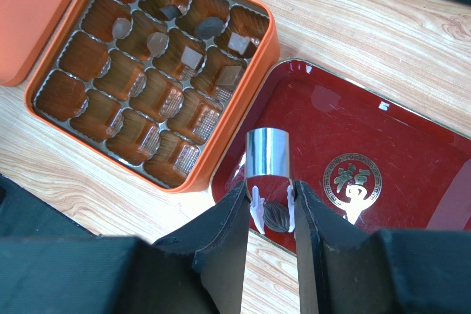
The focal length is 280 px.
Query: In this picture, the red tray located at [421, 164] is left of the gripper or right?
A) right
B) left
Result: A) right
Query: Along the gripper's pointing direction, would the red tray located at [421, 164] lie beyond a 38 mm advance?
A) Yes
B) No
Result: A) Yes
